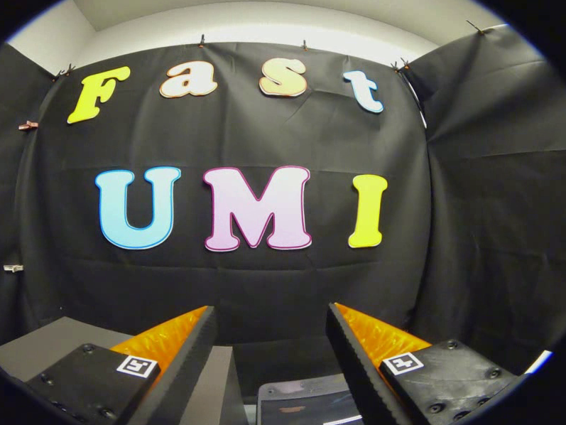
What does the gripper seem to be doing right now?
It seems to be held open and empty, facing a curtain decorated with letters, with no clear task underway.
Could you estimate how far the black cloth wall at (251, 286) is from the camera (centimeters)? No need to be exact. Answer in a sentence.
That's 76 centimetres.
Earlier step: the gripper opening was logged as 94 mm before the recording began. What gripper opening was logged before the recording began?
94 mm
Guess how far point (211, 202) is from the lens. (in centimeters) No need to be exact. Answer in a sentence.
The camera is 75 centimetres from point (211, 202).
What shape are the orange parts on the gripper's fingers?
They are roughly triangular wedges that taper toward the tips.
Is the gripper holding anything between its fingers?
No, there is nothing gripped between the fingers.
